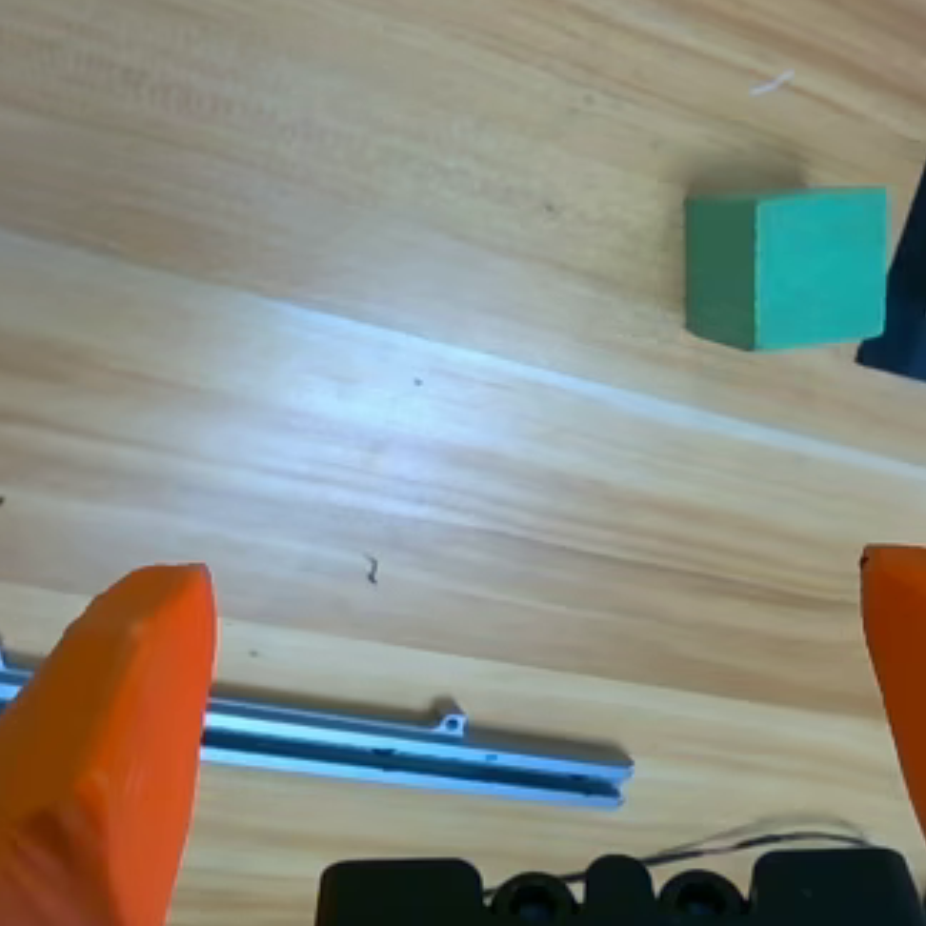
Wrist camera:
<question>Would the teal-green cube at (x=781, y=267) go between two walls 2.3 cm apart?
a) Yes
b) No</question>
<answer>b) No</answer>
